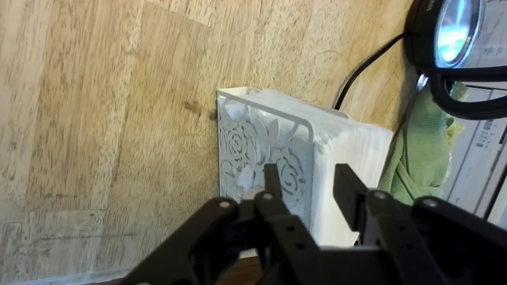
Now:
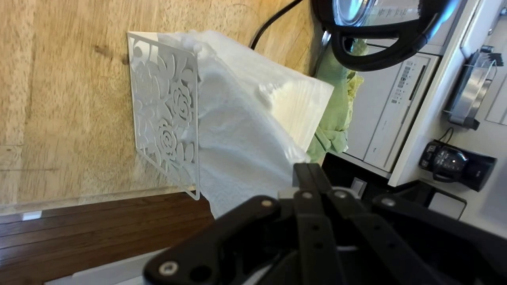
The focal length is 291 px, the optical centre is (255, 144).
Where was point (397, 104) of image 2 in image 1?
[484, 148]
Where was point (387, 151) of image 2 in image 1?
[474, 202]
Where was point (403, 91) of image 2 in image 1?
[491, 133]
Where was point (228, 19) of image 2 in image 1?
[317, 67]
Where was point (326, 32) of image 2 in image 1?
[422, 76]
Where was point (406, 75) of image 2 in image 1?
hidden
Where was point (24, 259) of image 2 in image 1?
out of view
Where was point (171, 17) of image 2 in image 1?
[261, 68]
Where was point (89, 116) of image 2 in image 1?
[172, 177]
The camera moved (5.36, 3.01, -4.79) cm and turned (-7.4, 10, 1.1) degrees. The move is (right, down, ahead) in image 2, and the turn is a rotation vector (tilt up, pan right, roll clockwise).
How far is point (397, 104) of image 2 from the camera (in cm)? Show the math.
In image 1: (484, 148)
Lens distortion: small
With the camera's turn undone = (484, 148) rotated by (7.4, -10, -1.1) degrees = (412, 108)
Disparity in x = 412 - 397 = 15 px
Pixels from centre = 412 - 255 = 157 px
Depth = (focal length * move right - pixels from centre * move ahead) / disparity = (291 * 5.36 - 157 * (-4.79)) / 15 = (1559.76 - (-752.03)) / 15 = 2311.79 / 15 = 154.1 cm
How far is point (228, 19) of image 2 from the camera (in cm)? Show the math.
In image 1: (317, 67)
Lens distortion: small
With the camera's turn undone = (317, 67) rotated by (7.4, -10, -1.1) degrees = (265, 26)
Disparity in x = 265 - 228 = 37 px
Pixels from centre = 265 - 255 = 10 px
Depth = (focal length * move right - pixels from centre * move ahead) / disparity = (291 * 5.36 - 10 * (-4.79)) / 37 = (1559.76 - (-47.9)) / 37 = 1607.66 / 37 = 43.5 cm
